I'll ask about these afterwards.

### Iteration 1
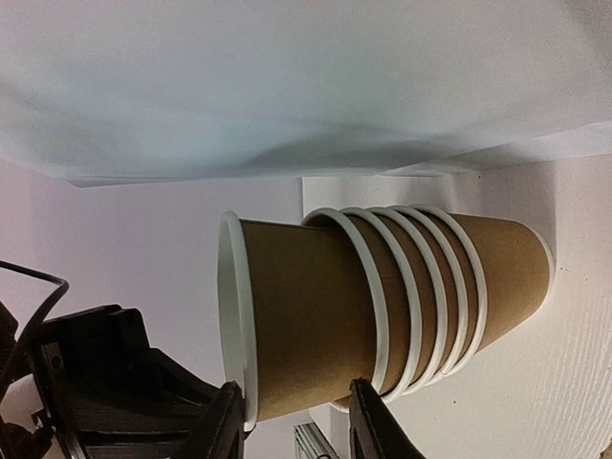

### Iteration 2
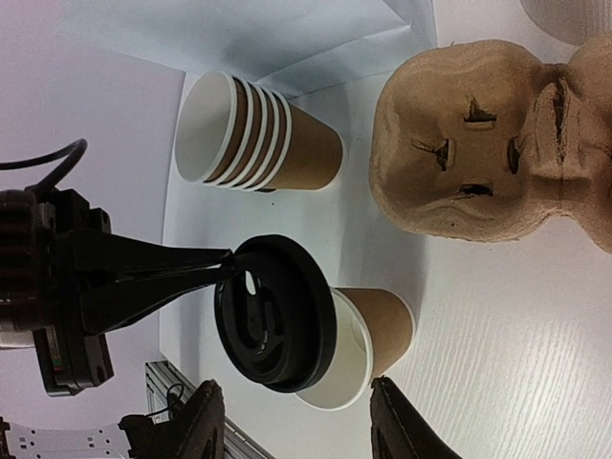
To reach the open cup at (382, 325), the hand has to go right.

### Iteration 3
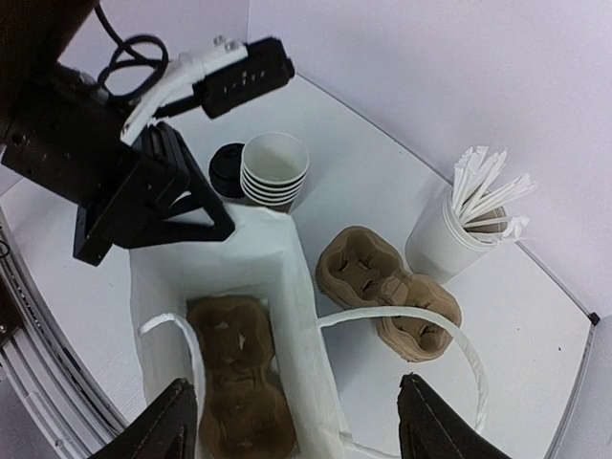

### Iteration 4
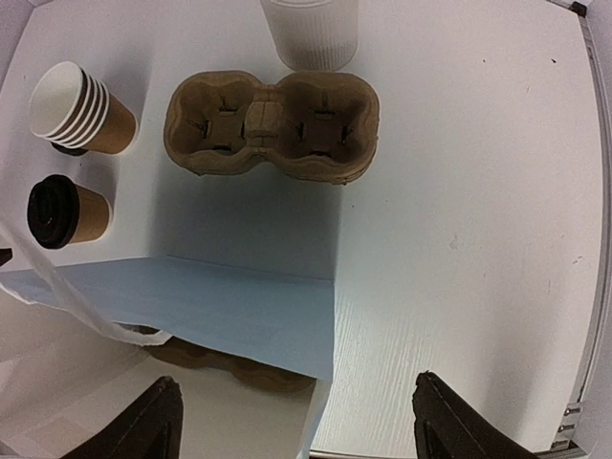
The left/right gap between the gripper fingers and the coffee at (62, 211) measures 26 cm left.
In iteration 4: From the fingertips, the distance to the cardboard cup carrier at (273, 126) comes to 25 cm.
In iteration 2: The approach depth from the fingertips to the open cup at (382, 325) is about 10 cm.
